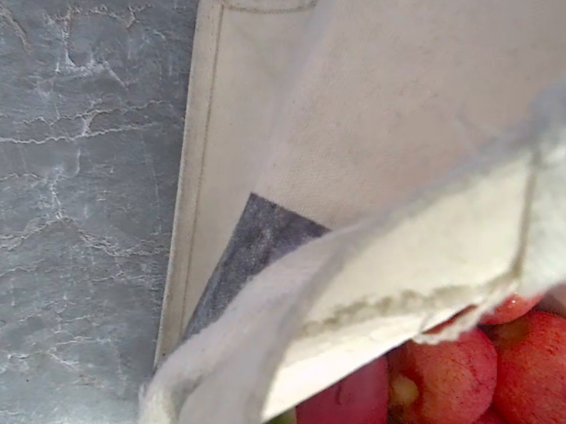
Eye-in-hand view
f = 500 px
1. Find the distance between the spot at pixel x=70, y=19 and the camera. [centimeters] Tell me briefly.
Approximately 25.9 centimeters.
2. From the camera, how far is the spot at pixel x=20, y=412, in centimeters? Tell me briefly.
It's roughly 26.0 centimeters from the lens.
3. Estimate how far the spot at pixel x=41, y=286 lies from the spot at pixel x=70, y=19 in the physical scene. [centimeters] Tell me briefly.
It comes to 13.3 centimeters.
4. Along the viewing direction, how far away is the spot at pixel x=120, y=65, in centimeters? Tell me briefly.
Around 26.6 centimeters.
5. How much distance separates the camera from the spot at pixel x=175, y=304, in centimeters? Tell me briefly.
Close to 27.7 centimeters.
